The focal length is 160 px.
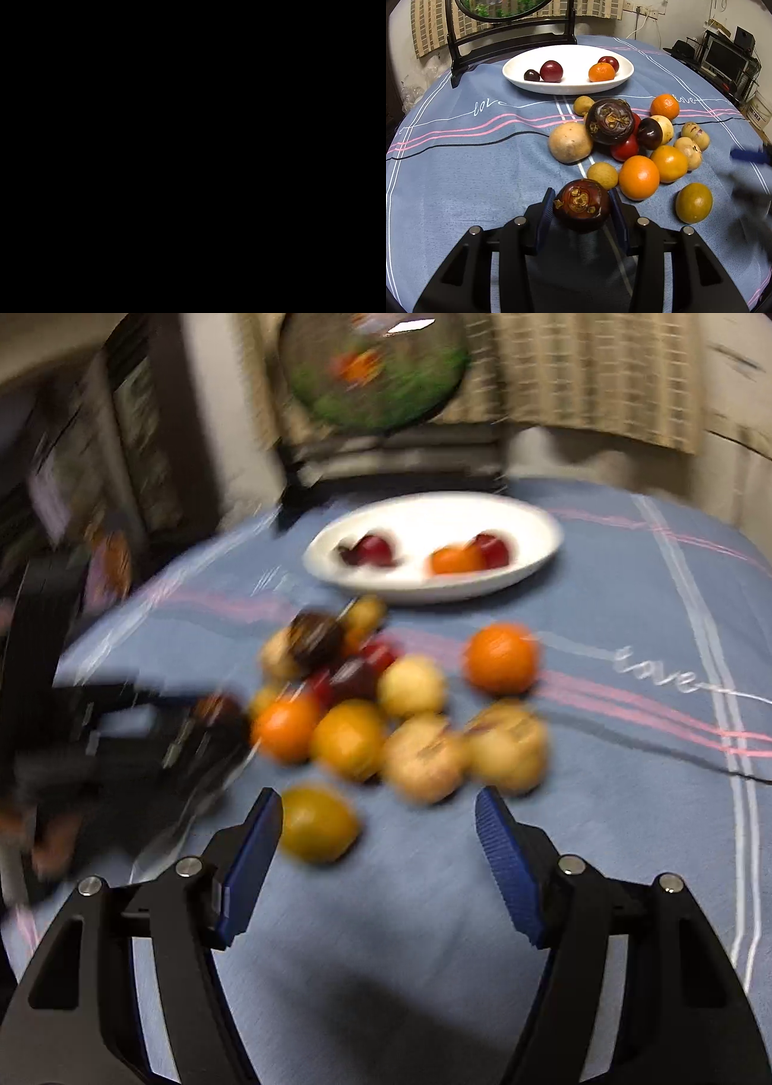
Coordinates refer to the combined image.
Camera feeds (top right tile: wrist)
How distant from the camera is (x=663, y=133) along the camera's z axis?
154mm

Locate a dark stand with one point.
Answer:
(509, 5)

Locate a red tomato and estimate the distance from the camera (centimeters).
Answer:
[625,148], 14.5 centimeters

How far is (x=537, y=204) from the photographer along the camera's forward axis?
99 millimetres

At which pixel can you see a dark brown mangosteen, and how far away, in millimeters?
[581,205], 104 millimeters

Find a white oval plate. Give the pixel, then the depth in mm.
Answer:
(568, 85), 186 mm

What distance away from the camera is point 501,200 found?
0.127m

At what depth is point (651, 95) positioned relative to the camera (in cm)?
25.2

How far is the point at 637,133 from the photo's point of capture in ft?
0.470

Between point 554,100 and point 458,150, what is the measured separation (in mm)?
154

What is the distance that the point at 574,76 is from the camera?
0.267m

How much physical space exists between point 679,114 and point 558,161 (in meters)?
0.219

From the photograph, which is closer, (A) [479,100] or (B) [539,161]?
(B) [539,161]

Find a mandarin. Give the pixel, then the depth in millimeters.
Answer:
(601,72), 224 millimeters

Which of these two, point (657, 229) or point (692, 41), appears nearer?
point (657, 229)

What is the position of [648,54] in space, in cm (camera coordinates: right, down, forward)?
(22.9, -33.7, 40.0)

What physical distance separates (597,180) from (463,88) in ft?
1.139

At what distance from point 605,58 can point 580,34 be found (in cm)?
89.6

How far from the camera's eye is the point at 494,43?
30.0cm

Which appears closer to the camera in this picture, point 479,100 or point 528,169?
point 528,169

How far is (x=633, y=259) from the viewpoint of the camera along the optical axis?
3.94 inches

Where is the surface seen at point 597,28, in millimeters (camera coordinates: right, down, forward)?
(126, -898, 826)
